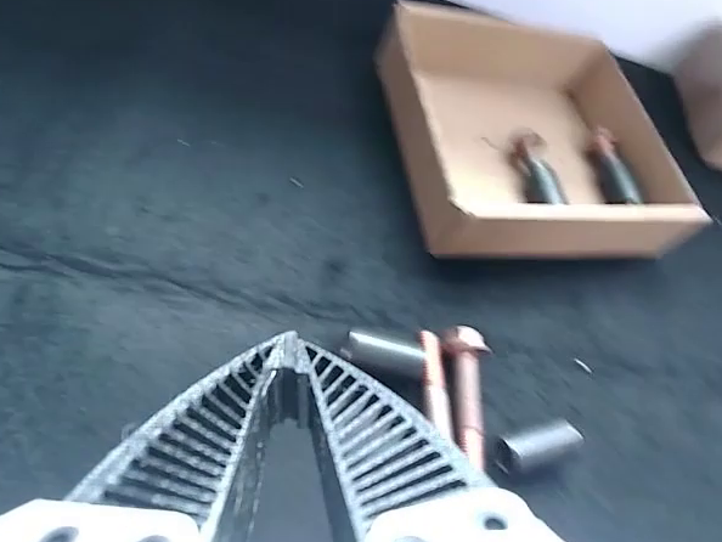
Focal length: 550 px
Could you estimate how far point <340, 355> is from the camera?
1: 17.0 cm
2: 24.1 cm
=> 2: 24.1 cm
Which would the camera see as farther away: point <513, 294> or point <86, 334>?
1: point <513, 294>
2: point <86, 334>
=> 1: point <513, 294>
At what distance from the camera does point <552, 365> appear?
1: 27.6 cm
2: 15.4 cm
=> 1: 27.6 cm
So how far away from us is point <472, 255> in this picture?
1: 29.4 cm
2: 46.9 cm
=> 1: 29.4 cm
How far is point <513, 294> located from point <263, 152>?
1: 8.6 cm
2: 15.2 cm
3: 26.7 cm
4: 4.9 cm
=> 2: 15.2 cm
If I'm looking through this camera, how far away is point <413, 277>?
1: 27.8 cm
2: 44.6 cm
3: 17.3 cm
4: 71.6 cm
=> 1: 27.8 cm
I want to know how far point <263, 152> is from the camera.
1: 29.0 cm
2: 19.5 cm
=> 1: 29.0 cm
